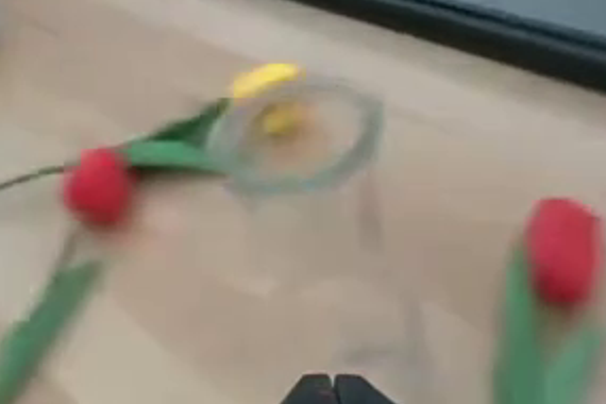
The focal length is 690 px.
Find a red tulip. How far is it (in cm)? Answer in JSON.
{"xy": [558, 237], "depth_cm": 27.6}
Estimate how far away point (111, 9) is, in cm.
55.9
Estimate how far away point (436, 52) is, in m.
0.418
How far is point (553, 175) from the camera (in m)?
0.334
